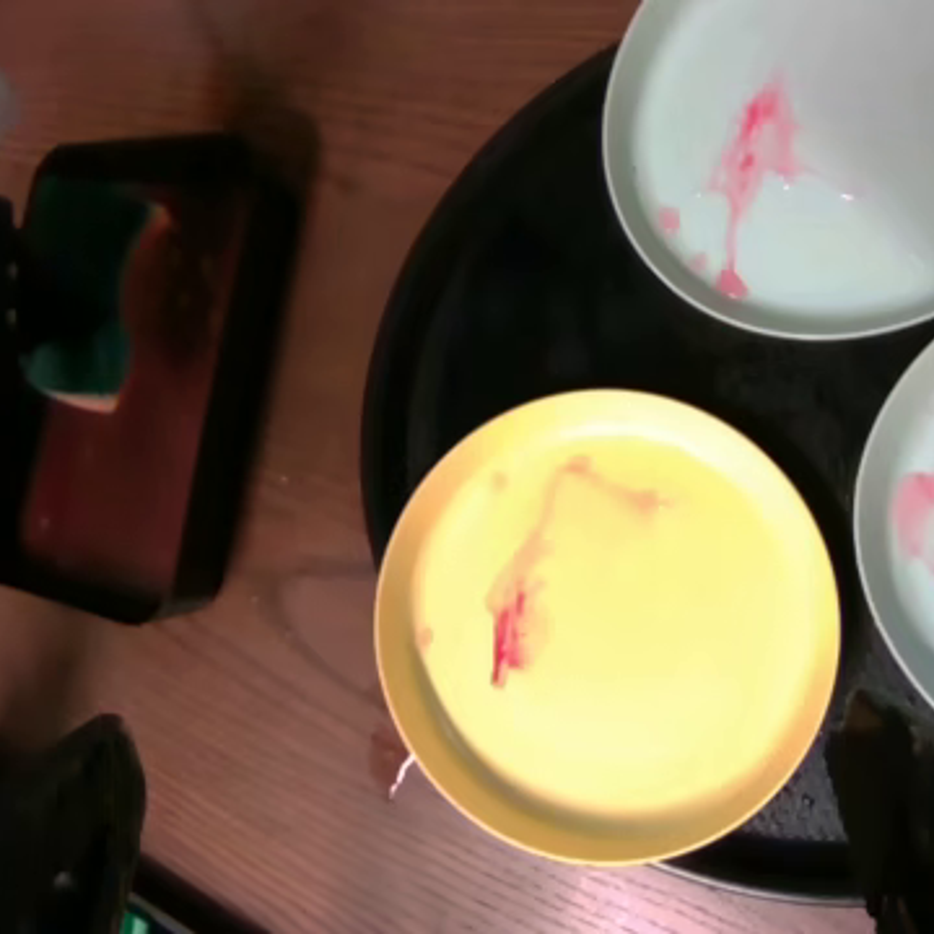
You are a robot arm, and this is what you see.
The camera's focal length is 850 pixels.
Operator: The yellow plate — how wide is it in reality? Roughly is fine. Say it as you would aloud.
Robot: one hundred eighty-eight millimetres
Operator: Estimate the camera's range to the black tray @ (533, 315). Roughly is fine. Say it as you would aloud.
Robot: three hundred ninety-eight millimetres
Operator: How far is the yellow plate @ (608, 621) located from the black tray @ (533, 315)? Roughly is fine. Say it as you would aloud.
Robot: one hundred forty-six millimetres
